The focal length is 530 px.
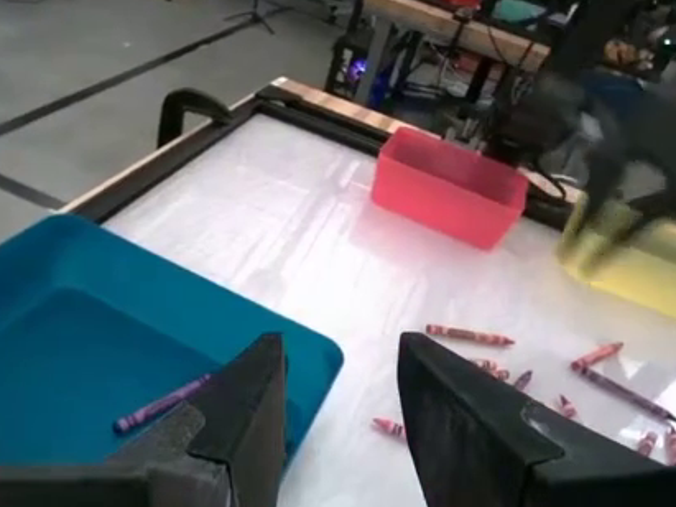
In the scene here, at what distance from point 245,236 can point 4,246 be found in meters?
0.266

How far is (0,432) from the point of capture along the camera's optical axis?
0.317 m

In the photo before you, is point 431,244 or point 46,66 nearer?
point 431,244

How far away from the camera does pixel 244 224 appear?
60.8 cm

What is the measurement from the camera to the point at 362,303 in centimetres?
56.1

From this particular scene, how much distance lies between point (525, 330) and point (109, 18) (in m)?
3.645

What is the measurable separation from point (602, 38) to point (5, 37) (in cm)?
318.8

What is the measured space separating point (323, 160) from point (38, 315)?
50.8 cm

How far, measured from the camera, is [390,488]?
38.6 cm

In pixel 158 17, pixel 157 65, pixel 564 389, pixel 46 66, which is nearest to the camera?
pixel 564 389

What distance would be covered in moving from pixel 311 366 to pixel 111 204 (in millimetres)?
285

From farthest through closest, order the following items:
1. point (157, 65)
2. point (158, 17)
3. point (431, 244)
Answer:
point (158, 17)
point (157, 65)
point (431, 244)

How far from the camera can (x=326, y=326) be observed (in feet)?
1.681

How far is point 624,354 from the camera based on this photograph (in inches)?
25.23

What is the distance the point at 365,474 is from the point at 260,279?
22.4 cm

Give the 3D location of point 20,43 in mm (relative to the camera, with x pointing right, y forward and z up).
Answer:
(-1736, 2781, 1148)

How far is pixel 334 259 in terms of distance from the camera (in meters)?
0.612

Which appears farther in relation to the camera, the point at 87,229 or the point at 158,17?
the point at 158,17

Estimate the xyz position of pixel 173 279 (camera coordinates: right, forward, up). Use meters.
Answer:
(-0.130, 0.409, -0.020)

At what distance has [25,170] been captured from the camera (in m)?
1.824

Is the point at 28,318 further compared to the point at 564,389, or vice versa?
the point at 564,389

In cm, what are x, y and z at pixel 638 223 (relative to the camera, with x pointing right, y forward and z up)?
(21.4, 39.9, 2.1)

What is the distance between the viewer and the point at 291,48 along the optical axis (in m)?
4.109
